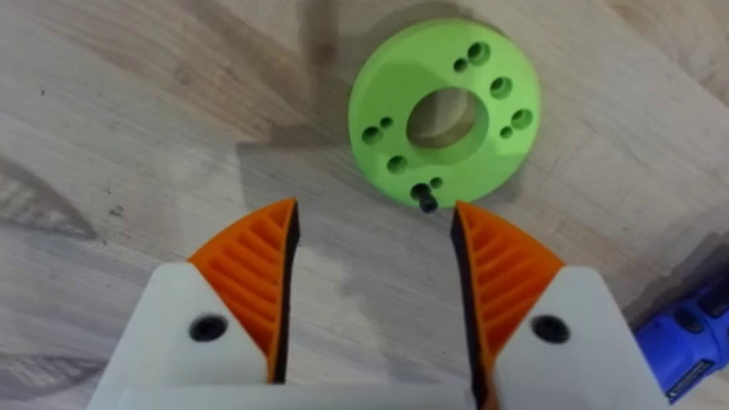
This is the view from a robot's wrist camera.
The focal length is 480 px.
[request] The surface at (101,210) or the surface at (0,401): which one is nearer the camera?
A: the surface at (0,401)
B: the surface at (101,210)
[reply] B: the surface at (101,210)
[request] Which is farther from the spot the photo was taken from, the surface at (705,0) or the surface at (102,319)?
A: the surface at (705,0)
B: the surface at (102,319)
[reply] B: the surface at (102,319)
[request] From this vantage point, how far off is the small dark screw near (426,201)?
A: 12 cm
B: 44 cm
C: 23 cm
[reply] C: 23 cm
